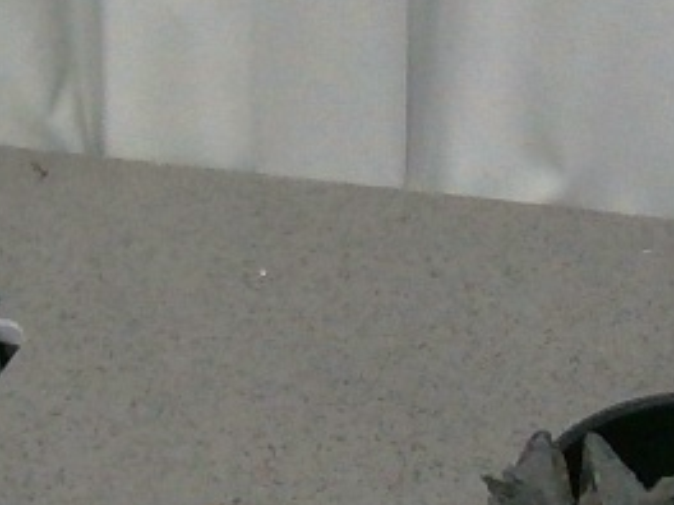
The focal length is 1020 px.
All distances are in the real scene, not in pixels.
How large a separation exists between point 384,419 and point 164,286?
162 millimetres

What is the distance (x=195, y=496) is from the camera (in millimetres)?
454

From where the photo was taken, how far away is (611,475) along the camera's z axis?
8.8 cm

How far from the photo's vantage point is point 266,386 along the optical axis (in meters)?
0.513

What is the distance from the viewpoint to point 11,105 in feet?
2.295

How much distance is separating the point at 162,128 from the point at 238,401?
0.815 ft

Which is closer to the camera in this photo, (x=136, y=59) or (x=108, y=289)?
(x=108, y=289)

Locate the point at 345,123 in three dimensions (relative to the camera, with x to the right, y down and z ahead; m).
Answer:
(0.007, -0.081, 0.651)

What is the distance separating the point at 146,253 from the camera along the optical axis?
61.1cm

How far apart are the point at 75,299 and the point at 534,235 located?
27.2 cm

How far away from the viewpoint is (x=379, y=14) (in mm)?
605

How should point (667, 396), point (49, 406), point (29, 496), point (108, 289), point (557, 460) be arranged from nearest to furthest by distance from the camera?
point (557, 460) < point (667, 396) < point (29, 496) < point (49, 406) < point (108, 289)

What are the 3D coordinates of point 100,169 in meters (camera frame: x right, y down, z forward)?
(-0.153, -0.054, 0.693)

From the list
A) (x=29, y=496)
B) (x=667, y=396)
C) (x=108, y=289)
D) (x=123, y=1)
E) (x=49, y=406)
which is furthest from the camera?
(x=123, y=1)

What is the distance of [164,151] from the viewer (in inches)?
27.41

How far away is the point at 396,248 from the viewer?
2.018 ft

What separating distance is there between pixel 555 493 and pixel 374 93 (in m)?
0.564

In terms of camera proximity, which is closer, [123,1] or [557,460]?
[557,460]

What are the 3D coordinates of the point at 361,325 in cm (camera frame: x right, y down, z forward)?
(1.4, 3.9, 55.3)

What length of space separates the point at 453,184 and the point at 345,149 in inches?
2.93

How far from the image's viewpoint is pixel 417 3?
61.4 centimetres

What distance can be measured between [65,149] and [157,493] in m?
0.330

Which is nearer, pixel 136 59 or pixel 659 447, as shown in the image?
pixel 659 447
